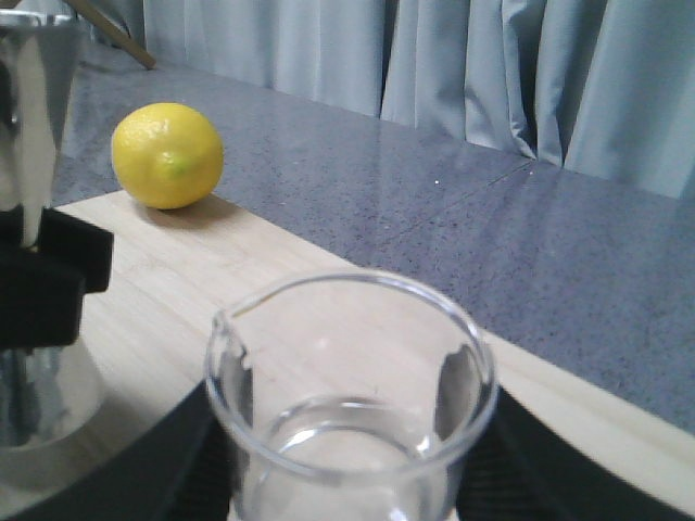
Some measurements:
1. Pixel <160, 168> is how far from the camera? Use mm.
Looking through the camera, pixel <160, 168> is about 299 millimetres away.
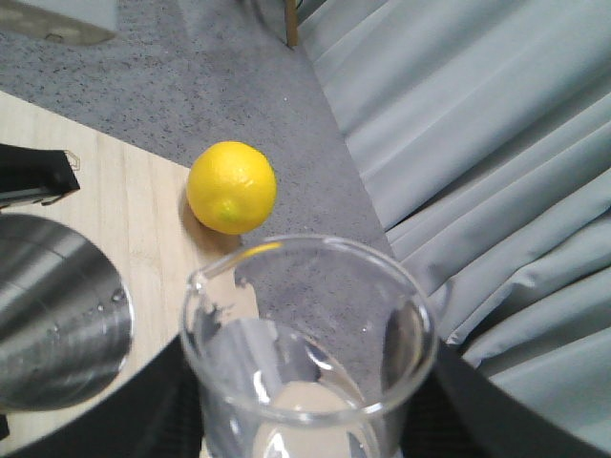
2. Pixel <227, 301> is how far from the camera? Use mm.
Looking through the camera, pixel <227, 301> is about 111 millimetres away.
